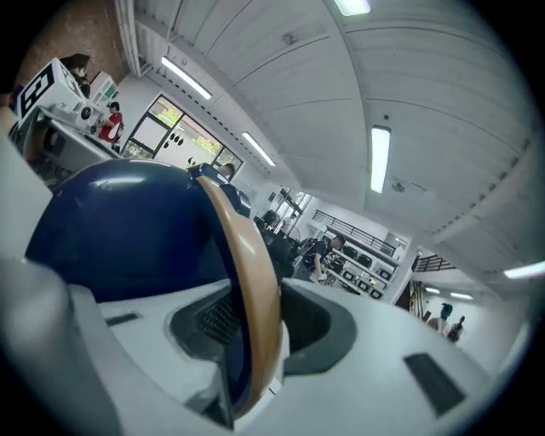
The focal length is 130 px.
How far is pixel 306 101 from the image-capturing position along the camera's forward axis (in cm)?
136.8

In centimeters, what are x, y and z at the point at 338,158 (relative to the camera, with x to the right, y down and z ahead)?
(131.2, -104.5, 204.5)

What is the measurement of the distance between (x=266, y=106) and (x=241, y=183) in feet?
9.859

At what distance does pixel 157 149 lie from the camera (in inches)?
107.67

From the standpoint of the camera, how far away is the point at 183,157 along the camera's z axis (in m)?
3.294

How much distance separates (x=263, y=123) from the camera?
2312mm

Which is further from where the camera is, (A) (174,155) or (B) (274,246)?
(A) (174,155)

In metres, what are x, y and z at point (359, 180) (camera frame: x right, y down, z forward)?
(1.842, -0.697, 2.164)

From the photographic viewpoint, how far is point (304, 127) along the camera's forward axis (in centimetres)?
185.9

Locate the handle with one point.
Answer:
[248, 282]

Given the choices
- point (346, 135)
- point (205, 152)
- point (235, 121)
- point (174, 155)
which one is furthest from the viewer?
point (205, 152)

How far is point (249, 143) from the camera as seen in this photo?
350.2 centimetres

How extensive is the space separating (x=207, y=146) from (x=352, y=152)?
3.926m

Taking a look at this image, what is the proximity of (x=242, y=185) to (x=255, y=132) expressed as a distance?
2.173 meters

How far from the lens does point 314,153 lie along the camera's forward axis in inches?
92.71

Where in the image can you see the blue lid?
(127, 231)

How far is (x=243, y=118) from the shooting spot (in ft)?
7.987

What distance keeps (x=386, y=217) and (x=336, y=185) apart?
1489mm
